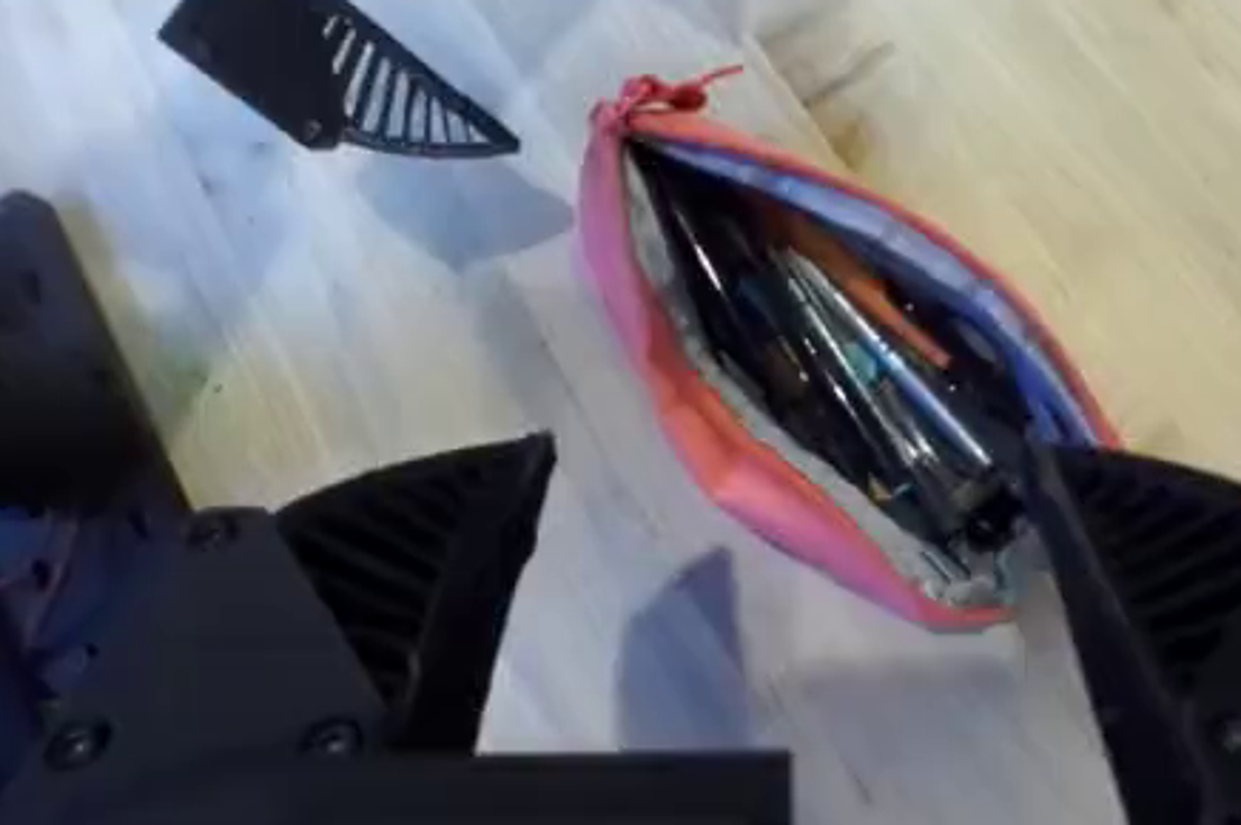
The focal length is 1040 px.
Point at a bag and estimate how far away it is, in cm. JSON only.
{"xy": [806, 311], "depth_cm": 37.0}
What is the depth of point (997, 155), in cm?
41.5
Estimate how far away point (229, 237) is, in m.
0.434
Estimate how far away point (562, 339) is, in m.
0.411
